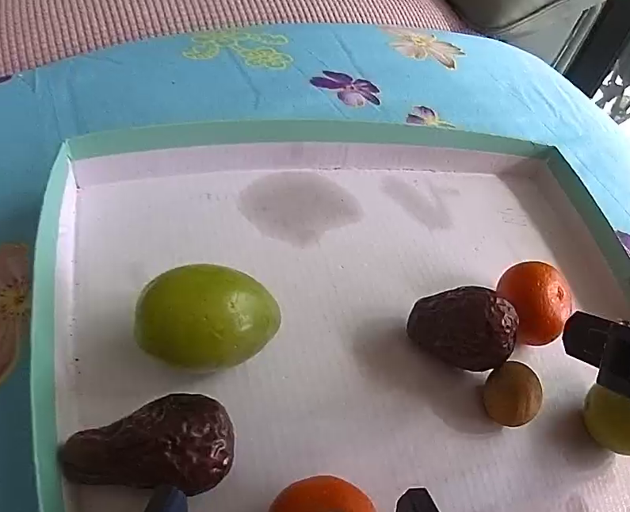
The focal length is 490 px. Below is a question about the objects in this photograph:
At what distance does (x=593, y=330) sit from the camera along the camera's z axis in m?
0.17

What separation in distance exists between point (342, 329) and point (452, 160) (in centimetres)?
14.4

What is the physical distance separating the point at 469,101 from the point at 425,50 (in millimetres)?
79

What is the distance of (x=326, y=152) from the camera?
26.1 centimetres

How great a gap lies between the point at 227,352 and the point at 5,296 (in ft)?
0.36

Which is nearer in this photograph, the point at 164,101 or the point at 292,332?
the point at 292,332

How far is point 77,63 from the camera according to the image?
0.999ft

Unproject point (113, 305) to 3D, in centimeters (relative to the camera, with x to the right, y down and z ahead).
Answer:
(-8.3, 1.8, 18.8)

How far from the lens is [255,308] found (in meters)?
0.17

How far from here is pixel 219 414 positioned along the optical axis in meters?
0.14

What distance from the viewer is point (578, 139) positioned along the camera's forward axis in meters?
0.38

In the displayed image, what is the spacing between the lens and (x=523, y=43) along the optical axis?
1.914 ft

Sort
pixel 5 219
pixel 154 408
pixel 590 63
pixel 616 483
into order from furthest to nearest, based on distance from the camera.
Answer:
1. pixel 590 63
2. pixel 5 219
3. pixel 616 483
4. pixel 154 408

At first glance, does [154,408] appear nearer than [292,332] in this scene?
Yes

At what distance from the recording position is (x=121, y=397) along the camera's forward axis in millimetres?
164

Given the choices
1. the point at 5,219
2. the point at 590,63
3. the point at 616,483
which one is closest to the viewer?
the point at 616,483

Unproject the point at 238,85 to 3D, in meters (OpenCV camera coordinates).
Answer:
(-0.048, -0.116, 0.309)

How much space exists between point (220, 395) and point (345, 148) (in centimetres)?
15.1

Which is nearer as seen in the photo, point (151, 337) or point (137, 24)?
point (151, 337)

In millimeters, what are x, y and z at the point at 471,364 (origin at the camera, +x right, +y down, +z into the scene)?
(64, 42, 187)

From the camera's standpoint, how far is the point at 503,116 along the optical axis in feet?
1.20

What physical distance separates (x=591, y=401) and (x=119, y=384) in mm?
206

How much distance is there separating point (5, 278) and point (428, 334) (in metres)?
0.19
